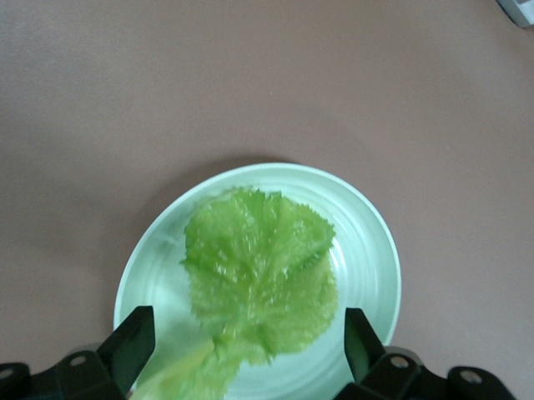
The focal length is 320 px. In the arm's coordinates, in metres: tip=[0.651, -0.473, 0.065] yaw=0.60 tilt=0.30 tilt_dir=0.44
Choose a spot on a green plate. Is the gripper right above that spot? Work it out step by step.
Green plate: at (375, 250)
Going straight down, the gripper lands at: (231, 289)
Offset right in the picture: about 0.108 m
Offset up in the picture: about 0.016 m
Picture right, in the arm's axes = (cos(yaw), sin(yaw)) = (cos(0.60), sin(0.60)) = (0.825, 0.565)
Picture up, in the arm's axes = (-sin(yaw), cos(yaw)) = (-0.565, 0.825)
Move = offset right * picture right + offset up * picture up = 0.108 * (0.825, 0.565) + 0.016 * (-0.565, 0.825) = (0.080, 0.074) m
New position = tip + move = (0.651, -0.473) + (0.080, 0.074) = (0.731, -0.399) m
Distance to move = sqrt(0.080^2 + 0.074^2) = 0.109 m
Lined up (within 0.02 m)? 0.109 >= 0.02, so no
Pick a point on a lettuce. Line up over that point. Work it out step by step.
Lettuce: at (259, 262)
Going straight down, the gripper lands at: (231, 289)
Offset right in the picture: about 0.019 m
Offset up in the picture: about 0.016 m
Picture right, in the arm's axes = (cos(yaw), sin(yaw)) = (cos(0.60), sin(0.60)) = (0.825, 0.565)
Picture up, in the arm's axes = (-sin(yaw), cos(yaw)) = (-0.565, 0.825)
Move = offset right * picture right + offset up * picture up = 0.019 * (0.825, 0.565) + 0.016 * (-0.565, 0.825) = (0.007, 0.024) m
New position = tip + move = (0.651, -0.473) + (0.007, 0.024) = (0.658, -0.449) m
Distance to move = sqrt(0.007^2 + 0.024^2) = 0.025 m
Lined up before the move (within 0.02 m)? 0.025 >= 0.02, so no
